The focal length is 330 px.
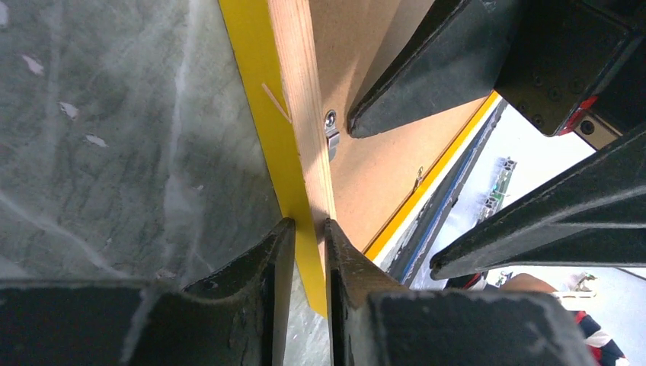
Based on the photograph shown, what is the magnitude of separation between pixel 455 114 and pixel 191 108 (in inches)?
9.58

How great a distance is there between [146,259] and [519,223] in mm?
112

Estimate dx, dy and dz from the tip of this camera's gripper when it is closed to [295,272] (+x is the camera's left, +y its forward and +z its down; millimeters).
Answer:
(9, 32, 31)

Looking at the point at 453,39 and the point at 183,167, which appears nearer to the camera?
the point at 183,167

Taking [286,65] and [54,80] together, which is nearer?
[54,80]

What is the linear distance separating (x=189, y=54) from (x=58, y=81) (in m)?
0.032

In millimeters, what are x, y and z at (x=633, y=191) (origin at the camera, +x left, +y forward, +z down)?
(-74, 77, 2)

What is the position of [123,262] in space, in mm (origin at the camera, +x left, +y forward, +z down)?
(60, 98, 23)

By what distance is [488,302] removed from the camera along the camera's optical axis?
0.033 m

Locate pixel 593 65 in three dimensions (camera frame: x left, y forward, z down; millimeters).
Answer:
(-97, 116, -43)

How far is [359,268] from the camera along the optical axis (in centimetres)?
8.9

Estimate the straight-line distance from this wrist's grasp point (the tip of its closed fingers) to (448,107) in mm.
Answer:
87

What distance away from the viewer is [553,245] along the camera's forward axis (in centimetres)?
11.0

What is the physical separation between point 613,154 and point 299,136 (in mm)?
85

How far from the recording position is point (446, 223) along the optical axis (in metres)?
0.479

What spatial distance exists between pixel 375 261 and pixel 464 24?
0.157 metres

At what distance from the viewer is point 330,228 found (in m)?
0.126

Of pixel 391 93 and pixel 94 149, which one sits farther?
pixel 391 93

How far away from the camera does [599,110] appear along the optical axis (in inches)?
5.06

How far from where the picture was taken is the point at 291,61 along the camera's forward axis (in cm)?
9.3

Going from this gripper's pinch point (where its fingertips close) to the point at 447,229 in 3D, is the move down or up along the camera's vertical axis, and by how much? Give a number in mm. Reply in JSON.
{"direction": "down", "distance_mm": 52}

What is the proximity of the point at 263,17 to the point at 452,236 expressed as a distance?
0.580 metres

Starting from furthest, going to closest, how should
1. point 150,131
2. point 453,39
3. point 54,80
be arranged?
point 453,39
point 150,131
point 54,80

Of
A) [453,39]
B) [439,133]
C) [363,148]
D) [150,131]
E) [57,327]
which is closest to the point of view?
[57,327]

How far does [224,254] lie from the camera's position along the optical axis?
13.2 centimetres

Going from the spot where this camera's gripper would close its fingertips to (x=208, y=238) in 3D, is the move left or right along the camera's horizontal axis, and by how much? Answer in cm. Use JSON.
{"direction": "left", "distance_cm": 3.6}

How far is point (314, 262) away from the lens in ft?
0.531
